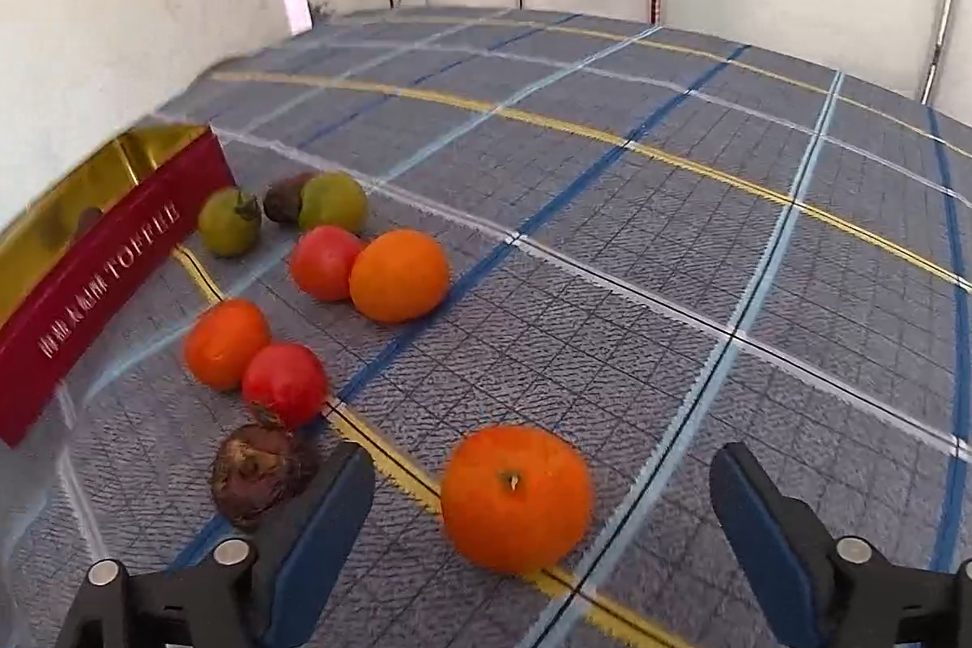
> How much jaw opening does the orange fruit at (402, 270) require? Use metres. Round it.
About 0.04 m.
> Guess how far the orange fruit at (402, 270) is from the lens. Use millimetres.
About 178 mm.
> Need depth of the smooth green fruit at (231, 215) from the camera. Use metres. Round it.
About 0.22 m.
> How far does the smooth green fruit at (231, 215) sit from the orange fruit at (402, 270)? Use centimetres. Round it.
About 12 cm.
